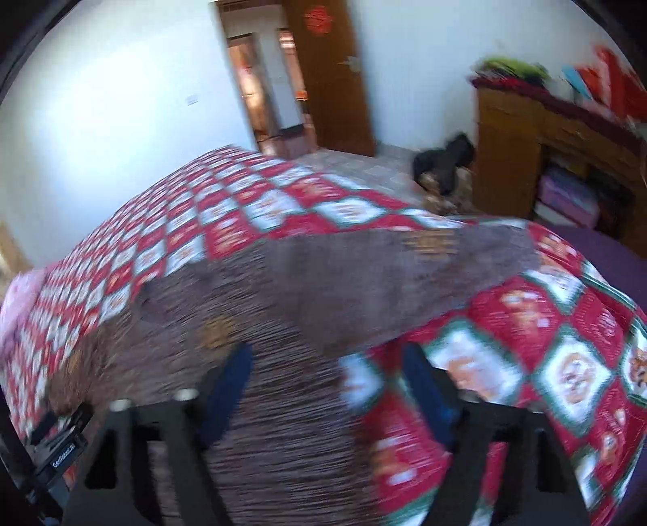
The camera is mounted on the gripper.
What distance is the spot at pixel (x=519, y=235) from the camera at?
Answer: The camera is separated from the spot at pixel (x=519, y=235) by 9.2 inches.
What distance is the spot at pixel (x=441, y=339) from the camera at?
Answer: The camera is separated from the spot at pixel (x=441, y=339) by 7.3 inches.
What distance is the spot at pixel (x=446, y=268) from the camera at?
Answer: The camera is separated from the spot at pixel (x=446, y=268) by 9.3 inches.
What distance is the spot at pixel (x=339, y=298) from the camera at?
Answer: The camera is separated from the spot at pixel (x=339, y=298) by 9.9 inches.
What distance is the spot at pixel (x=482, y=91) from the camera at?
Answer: The camera is separated from the spot at pixel (x=482, y=91) by 25.4 inches.
